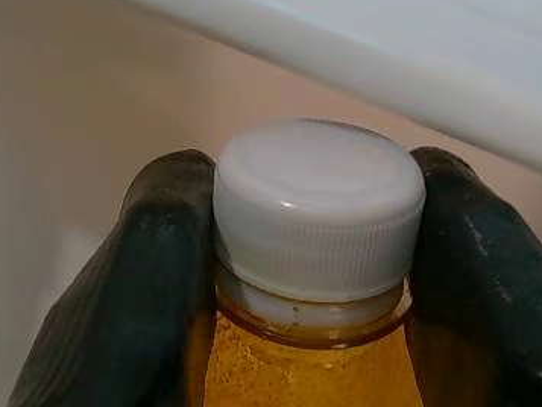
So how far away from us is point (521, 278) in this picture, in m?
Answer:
0.066
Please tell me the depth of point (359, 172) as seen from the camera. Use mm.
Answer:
79
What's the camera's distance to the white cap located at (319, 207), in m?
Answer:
0.072
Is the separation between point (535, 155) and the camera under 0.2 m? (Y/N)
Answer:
Y
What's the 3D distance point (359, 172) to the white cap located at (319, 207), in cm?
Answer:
1.0
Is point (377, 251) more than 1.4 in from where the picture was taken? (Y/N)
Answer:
Y
